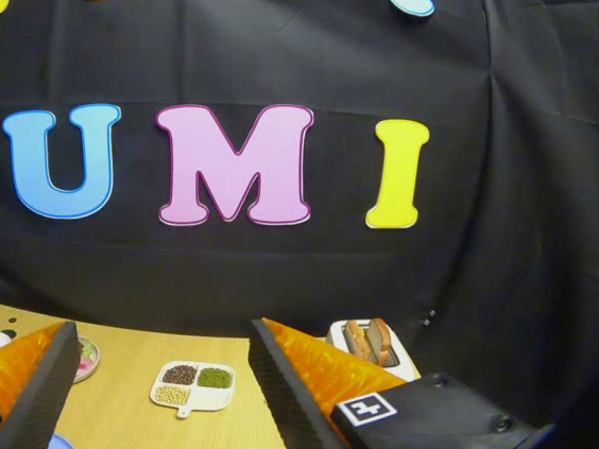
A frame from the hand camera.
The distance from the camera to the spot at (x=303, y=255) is 86.4 centimetres.
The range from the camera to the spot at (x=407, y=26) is 75.2 centimetres.
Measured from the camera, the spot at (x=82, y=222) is 73.3 centimetres away.
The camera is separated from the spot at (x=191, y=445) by 45.8 centimetres.
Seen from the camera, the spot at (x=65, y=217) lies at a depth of 72.1 centimetres.
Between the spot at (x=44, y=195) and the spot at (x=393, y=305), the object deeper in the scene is the spot at (x=393, y=305).
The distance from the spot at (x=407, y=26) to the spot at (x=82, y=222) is 103.3 centimetres.
